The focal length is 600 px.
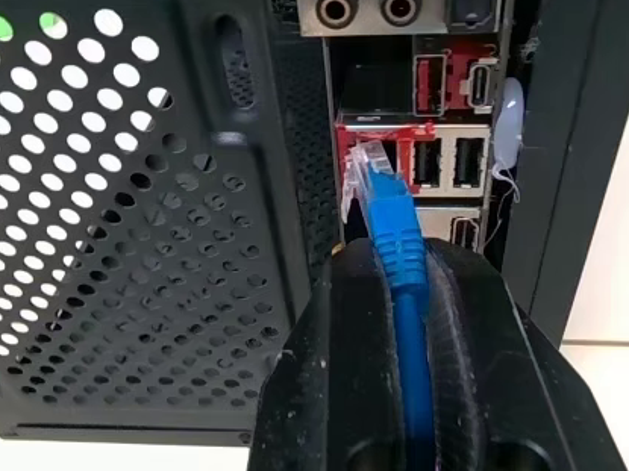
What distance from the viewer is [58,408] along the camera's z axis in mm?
205

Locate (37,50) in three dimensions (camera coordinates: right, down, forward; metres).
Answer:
(-0.052, -0.035, 0.112)

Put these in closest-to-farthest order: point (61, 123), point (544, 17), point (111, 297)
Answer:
1. point (544, 17)
2. point (61, 123)
3. point (111, 297)

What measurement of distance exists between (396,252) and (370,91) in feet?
0.148

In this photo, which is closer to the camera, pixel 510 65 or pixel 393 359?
pixel 393 359

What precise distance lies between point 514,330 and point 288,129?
6.9 cm

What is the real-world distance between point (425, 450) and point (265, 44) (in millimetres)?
74

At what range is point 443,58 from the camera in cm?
11.1

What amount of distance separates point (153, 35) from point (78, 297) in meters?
0.085

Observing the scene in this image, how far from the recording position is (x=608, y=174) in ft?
0.400

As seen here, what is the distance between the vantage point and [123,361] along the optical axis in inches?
7.27

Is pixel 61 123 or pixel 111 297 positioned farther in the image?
pixel 111 297

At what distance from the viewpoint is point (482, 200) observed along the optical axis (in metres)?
0.133

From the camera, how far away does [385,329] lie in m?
0.069

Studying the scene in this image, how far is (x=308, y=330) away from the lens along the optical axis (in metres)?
0.072

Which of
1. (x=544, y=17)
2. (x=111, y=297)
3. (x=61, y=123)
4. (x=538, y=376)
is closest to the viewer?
(x=538, y=376)

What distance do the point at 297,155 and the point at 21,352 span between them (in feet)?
0.376

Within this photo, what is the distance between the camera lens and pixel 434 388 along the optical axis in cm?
7.3

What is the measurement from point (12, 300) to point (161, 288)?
0.140 ft

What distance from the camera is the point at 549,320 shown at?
154 mm

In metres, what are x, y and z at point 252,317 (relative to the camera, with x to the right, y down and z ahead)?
(-0.017, 0.022, 0.167)

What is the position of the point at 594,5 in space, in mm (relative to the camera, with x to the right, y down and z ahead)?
(48, -40, 99)
